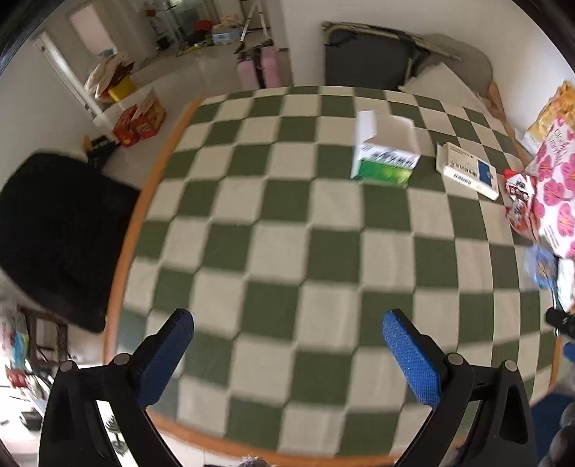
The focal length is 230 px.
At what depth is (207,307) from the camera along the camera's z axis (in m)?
0.29

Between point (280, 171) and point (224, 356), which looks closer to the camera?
point (224, 356)

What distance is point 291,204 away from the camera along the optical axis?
34.0cm

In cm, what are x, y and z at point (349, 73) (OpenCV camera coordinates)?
(30.4, -79.0, 90.2)

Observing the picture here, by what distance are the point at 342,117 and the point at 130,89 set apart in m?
3.51

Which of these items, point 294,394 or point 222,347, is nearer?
point 294,394

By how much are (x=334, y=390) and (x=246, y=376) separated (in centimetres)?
11.3

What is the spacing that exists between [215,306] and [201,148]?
309 mm

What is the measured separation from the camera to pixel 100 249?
24.81 inches

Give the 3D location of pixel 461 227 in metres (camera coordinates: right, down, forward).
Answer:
(0.278, -0.013, 0.291)

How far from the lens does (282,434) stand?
8.29 inches

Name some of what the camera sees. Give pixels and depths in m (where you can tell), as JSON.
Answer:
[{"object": "flat white-and-blue box", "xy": [467, 171], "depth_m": 0.315}, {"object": "pink-flowered bag", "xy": [561, 190]}, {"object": "open green-and-white carton", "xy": [386, 156], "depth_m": 0.289}, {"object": "green-and-cream checkered table", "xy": [285, 265], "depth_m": 0.303}, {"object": "red-and-white pack", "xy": [520, 192]}, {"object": "black chair", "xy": [56, 235]}]

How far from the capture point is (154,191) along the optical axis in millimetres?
392

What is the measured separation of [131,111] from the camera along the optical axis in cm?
151.5

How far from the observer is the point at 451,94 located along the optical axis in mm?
677

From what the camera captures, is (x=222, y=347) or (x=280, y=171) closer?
(x=222, y=347)

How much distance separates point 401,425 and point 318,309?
0.21 m

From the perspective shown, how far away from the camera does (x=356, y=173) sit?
1.108 ft
